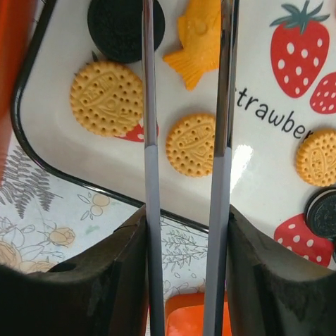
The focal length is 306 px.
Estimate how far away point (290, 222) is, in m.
0.276
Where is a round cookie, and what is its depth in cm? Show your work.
Location: (190, 145)
Opposite edges: (190, 114), (190, 176)
Size in the image = 176 - 114 = 62 px
Real size ≈ 4.6 cm
Depth = focal length · real size / size in the image = 306 · 4.6 / 62 = 22.7 cm
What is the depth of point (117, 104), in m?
0.199
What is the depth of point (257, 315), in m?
0.068
